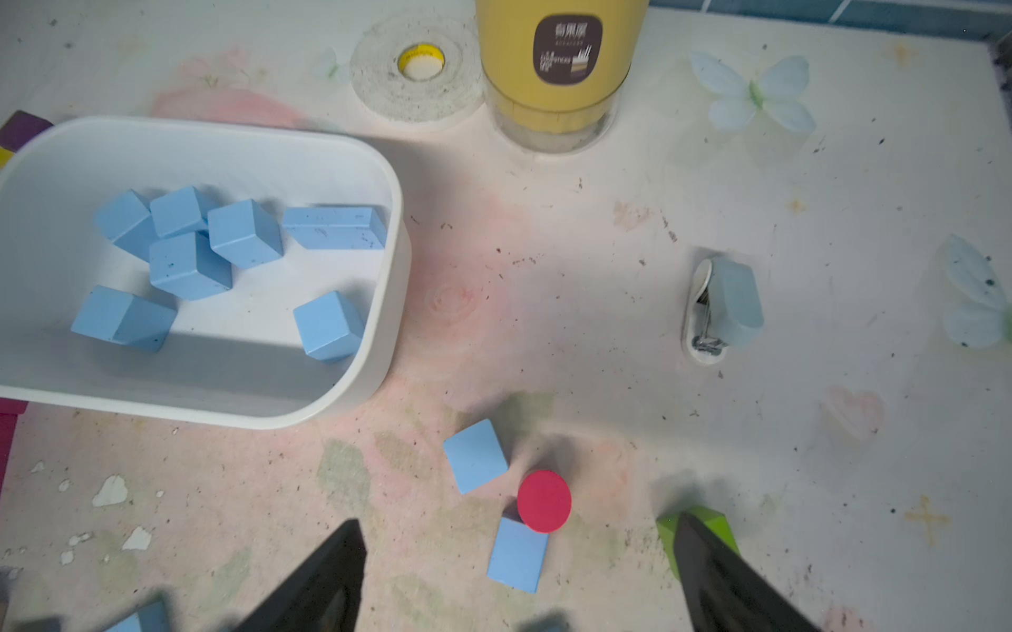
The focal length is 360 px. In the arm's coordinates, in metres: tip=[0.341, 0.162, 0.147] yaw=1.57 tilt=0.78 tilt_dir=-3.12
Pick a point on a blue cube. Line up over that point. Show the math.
Blue cube: at (244, 229)
Spot straight below the gripper: (517, 491)
Offset right in the image ≈ -0.187 m
Offset up in the image ≈ 0.152 m
Image right, in the arm's axes = (cos(yaw), sin(yaw)) = (cos(1.57), sin(1.57)) = (0.001, 1.000)
Image up, in the arm's axes = (-sin(yaw), cos(yaw)) = (-1.000, 0.001)
Move = offset right × image right + offset up × image up = -0.187 × (0.001, 1.000) + 0.152 × (-1.000, 0.001) = (-0.152, -0.187) m
New position = tip + move = (0.341, 0.162) + (-0.152, -0.187) = (0.189, -0.025) m
Length of the move = √((-0.152)² + (-0.187)²) = 0.241 m
Lined up already (within 0.02 m)? 0.241 ≥ 0.02, so no
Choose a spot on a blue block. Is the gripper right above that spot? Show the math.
Blue block: at (121, 319)
Spot straight below the gripper: (517, 491)
Offset right in the image ≈ -0.251 m
Offset up in the image ≈ 0.091 m
Image right, in the arm's axes = (cos(yaw), sin(yaw)) = (cos(1.57), sin(1.57)) = (0.001, 1.000)
Image up, in the arm's axes = (-sin(yaw), cos(yaw)) = (-1.000, 0.001)
Move = offset right × image right + offset up × image up = -0.251 × (0.001, 1.000) + 0.091 × (-1.000, 0.001) = (-0.091, -0.251) m
New position = tip + move = (0.341, 0.162) + (-0.091, -0.251) = (0.250, -0.089) m
Length of the move = √((-0.091)² + (-0.251)²) = 0.267 m
Lined up (within 0.02 m)? 0.267 ≥ 0.02, so no
